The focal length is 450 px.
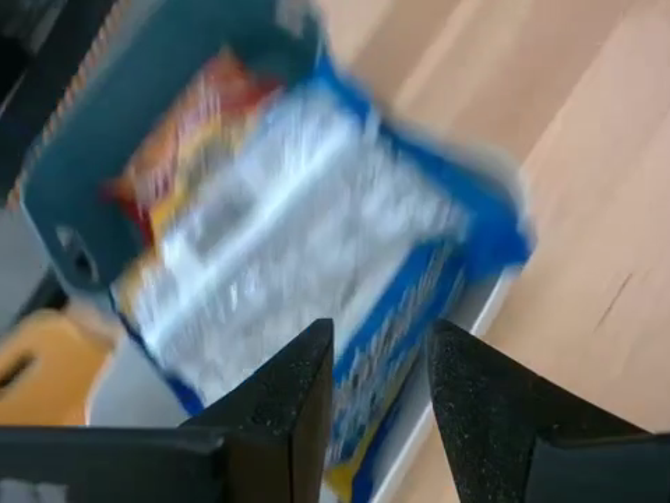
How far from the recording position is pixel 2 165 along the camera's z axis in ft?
7.122

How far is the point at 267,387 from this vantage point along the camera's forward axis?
70 millimetres

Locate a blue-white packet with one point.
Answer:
(306, 238)

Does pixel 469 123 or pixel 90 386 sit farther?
pixel 90 386

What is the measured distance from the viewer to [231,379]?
19.3 centimetres

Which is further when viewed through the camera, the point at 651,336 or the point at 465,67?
the point at 465,67

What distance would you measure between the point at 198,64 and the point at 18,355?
209mm

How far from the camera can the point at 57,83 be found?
218.5 centimetres

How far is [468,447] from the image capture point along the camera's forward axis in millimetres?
79

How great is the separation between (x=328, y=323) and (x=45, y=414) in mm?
309

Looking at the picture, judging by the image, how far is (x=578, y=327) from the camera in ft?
0.704

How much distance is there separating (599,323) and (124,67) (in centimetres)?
29.6

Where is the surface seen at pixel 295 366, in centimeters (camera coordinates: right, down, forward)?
(-0.7, 2.0, 7.8)

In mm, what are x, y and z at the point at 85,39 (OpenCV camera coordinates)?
(-1218, -1034, 2202)

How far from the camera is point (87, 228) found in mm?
279

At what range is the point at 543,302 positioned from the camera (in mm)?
224

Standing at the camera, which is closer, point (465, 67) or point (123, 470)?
point (123, 470)

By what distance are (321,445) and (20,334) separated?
0.252 metres
